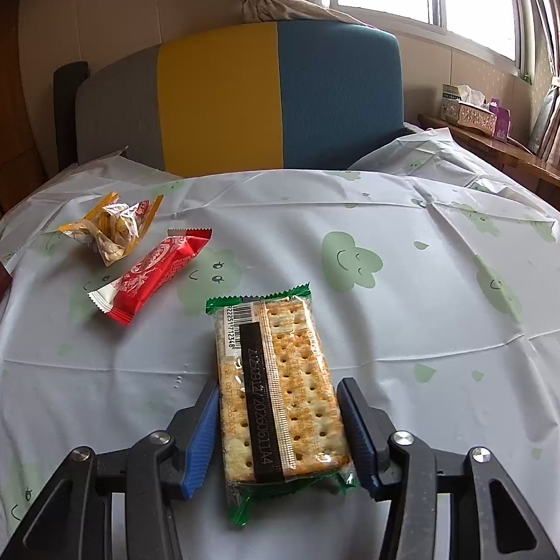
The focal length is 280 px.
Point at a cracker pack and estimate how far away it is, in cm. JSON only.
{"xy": [282, 393], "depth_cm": 10.6}
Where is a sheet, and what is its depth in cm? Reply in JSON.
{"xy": [445, 357], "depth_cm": 13.1}
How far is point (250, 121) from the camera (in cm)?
66.7
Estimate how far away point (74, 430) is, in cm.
10.6
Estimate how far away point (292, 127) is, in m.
0.674
